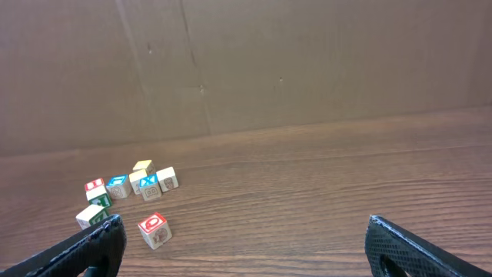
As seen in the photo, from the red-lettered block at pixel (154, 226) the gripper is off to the right.
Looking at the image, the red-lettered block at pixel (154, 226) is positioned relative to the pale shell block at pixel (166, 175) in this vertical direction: down.
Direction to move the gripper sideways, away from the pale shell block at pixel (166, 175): right.
